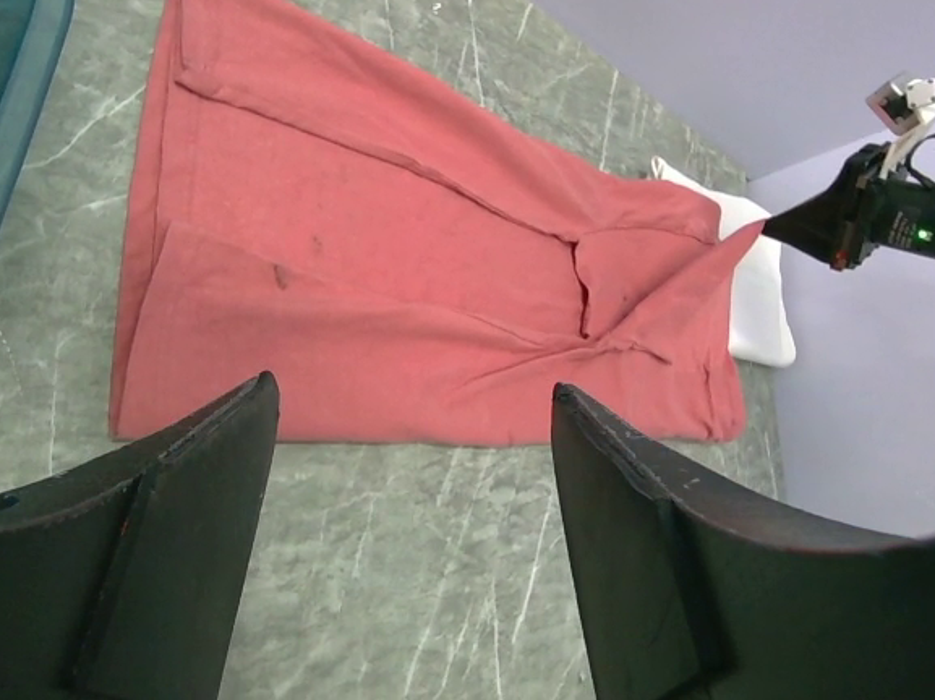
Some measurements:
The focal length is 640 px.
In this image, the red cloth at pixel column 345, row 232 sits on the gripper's left.
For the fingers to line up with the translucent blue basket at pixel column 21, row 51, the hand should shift 0.162 meters left.
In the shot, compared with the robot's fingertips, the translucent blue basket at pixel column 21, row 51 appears higher.
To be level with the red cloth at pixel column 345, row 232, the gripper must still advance 0.239 meters.
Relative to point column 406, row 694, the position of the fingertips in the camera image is higher.
